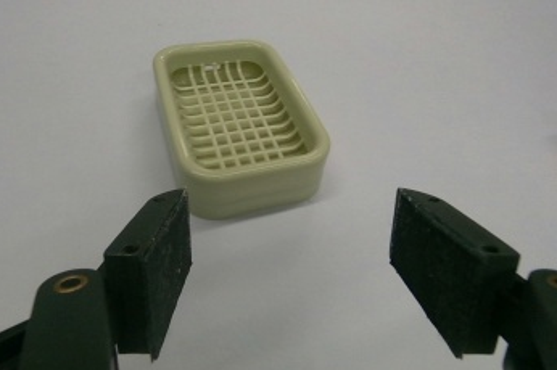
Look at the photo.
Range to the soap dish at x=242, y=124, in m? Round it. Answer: around 0.22 m
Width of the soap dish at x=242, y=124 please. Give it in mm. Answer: around 85 mm
